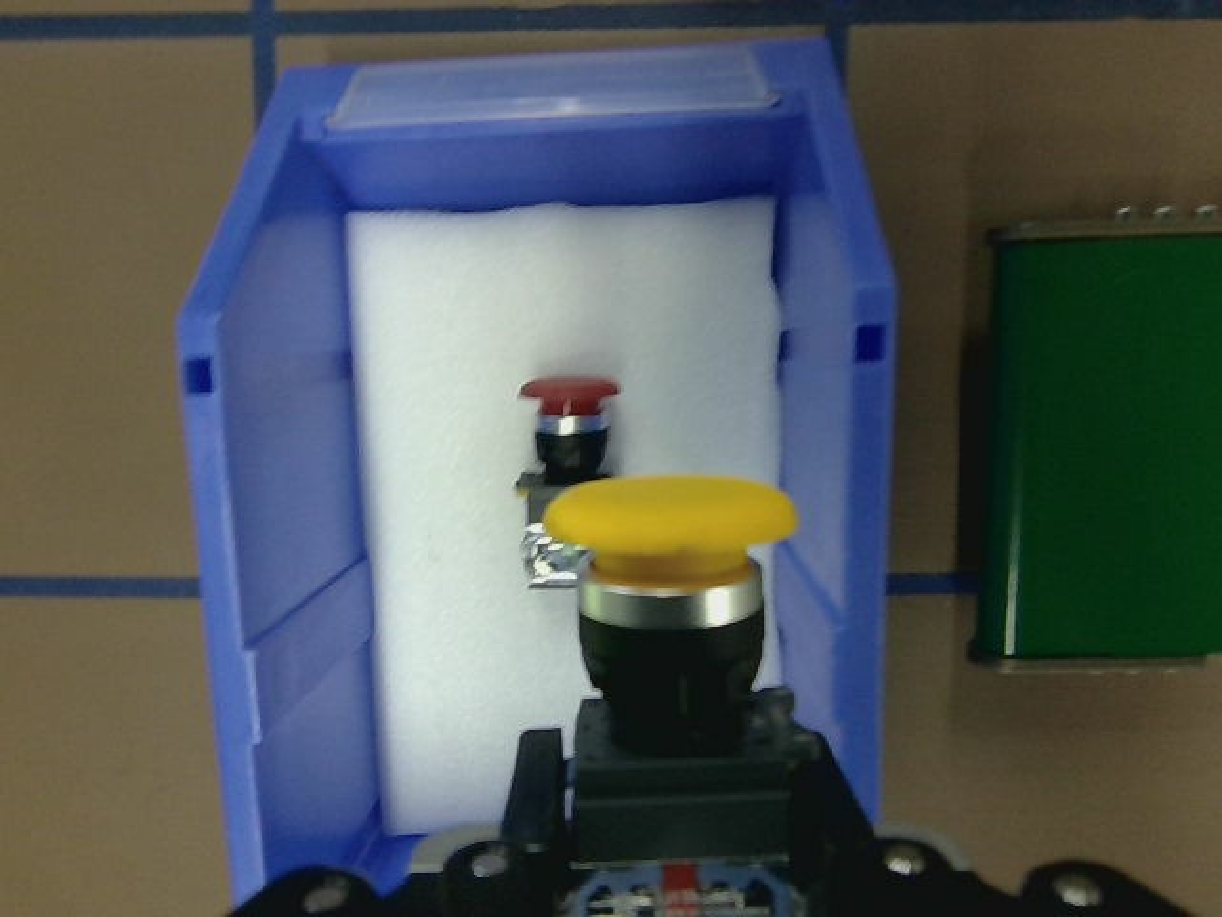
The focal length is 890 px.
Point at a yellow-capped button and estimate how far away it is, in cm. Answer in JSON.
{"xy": [680, 533], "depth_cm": 13.5}
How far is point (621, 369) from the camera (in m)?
0.356
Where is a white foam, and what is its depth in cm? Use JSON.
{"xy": [652, 297], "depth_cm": 35.2}
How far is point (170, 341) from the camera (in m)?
0.389
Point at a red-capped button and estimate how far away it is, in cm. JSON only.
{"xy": [569, 396], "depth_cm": 32.5}
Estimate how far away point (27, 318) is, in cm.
39.0
